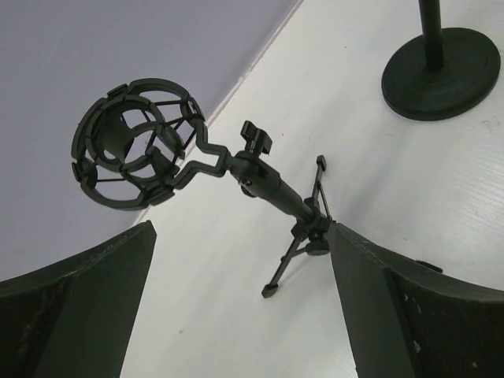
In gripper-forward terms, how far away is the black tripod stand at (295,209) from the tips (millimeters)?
63
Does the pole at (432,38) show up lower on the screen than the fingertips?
No.
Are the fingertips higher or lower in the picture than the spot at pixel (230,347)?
Higher.
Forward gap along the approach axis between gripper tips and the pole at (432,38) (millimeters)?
227
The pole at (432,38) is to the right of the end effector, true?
Yes.
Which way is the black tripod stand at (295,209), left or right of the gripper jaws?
right
